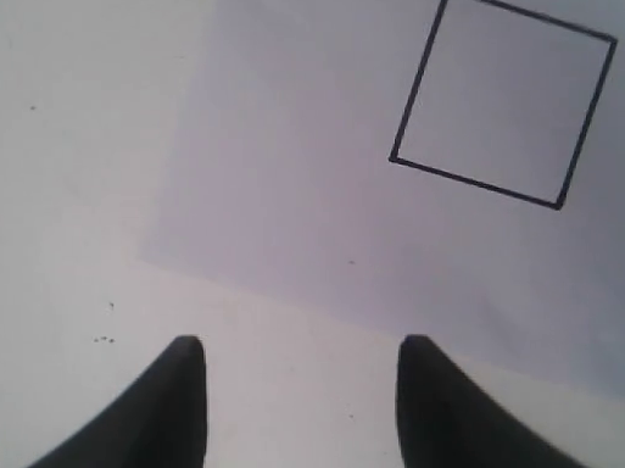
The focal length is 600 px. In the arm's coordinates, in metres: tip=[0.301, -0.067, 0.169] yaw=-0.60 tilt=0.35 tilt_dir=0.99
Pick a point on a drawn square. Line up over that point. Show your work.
Drawn square: at (503, 93)
Where the gripper would land: (299, 285)
Gap right in the picture ≈ 0.093 m
Gap up in the picture ≈ 0.087 m
Picture right, in the arm's axes = (cos(yaw), sin(yaw)) = (cos(-0.60), sin(-0.60)) = (0.825, -0.565)
Picture up, in the arm's axes = (-sin(yaw), cos(yaw)) = (0.565, 0.825)
Move = gap right × picture right + gap up × picture up = 0.093 × (0.825, -0.565) + 0.087 × (0.565, 0.825) = (0.126, 0.019) m
New position = tip + move = (0.301, -0.067) + (0.126, 0.019) = (0.427, -0.048) m
Length of the move = √(0.126² + 0.019²) = 0.127 m
Lined up before the move (within 0.02 m)? 0.127 ≥ 0.02, so no
